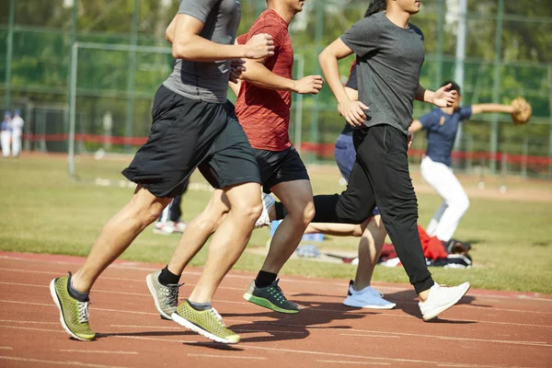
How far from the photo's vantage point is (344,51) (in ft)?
24.0

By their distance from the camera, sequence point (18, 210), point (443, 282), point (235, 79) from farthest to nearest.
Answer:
point (18, 210)
point (443, 282)
point (235, 79)

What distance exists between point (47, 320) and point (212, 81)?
1985 millimetres

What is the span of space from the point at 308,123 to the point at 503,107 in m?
36.1

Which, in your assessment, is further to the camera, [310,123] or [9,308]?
[310,123]

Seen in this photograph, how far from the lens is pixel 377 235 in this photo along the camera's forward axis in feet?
26.5

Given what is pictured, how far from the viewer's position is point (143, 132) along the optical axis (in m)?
49.2

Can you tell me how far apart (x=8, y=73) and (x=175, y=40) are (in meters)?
42.0

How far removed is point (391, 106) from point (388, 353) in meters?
2.04

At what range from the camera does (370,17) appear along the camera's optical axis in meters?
7.38

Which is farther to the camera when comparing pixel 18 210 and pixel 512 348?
pixel 18 210

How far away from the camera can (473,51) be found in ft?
157

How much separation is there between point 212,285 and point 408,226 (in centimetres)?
199

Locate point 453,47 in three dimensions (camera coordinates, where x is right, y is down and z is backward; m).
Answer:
(8.34, -6.44, -45.59)

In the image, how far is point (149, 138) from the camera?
5668 millimetres

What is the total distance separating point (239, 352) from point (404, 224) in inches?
78.9

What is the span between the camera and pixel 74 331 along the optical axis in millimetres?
5605

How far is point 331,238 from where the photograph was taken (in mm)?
14688

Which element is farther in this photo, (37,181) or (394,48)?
(37,181)

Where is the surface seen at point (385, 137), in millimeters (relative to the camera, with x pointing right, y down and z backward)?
(802, -342, -7117)

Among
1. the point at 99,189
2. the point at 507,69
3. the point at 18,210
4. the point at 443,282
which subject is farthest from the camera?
the point at 507,69

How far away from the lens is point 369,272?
802cm

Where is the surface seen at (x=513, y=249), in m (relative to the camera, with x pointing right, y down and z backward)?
(3.45, 0.95, -14.03)
